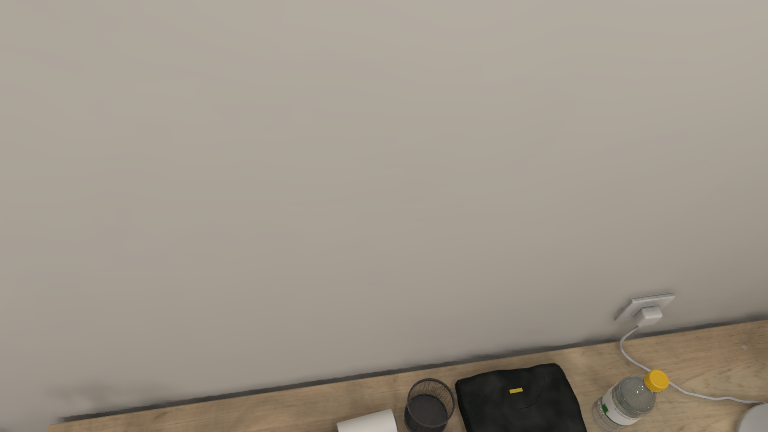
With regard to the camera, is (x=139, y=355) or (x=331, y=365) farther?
(x=331, y=365)

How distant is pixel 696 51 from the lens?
48.0cm

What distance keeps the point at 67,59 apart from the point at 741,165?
0.724 meters

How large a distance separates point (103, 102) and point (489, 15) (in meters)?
0.316

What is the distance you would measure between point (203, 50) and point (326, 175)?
18.1cm

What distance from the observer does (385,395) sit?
1000 millimetres

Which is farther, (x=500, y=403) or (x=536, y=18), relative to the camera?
(x=500, y=403)

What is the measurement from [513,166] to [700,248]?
17.46 inches

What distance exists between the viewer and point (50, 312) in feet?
2.193

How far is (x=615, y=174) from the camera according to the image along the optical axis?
2.032 feet

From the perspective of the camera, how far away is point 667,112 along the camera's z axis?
0.543 m

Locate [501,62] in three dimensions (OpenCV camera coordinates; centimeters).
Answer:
(10.2, -13.3, 45.4)

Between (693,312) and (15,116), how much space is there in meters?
1.155

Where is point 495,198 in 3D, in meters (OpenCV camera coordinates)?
(0.132, -0.021, 0.620)

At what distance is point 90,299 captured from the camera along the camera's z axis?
0.658 m

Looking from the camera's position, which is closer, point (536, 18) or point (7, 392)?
point (536, 18)

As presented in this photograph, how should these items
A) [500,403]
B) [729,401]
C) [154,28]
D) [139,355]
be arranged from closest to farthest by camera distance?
1. [154,28]
2. [139,355]
3. [500,403]
4. [729,401]

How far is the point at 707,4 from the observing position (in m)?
0.438

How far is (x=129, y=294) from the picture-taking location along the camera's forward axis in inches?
26.12

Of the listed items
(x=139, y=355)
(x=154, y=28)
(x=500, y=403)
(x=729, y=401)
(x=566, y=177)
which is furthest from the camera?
(x=729, y=401)

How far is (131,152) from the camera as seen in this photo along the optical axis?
47.0cm

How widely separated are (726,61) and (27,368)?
98.1cm

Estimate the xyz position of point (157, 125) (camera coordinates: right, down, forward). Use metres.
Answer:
(-0.194, -0.078, 0.450)
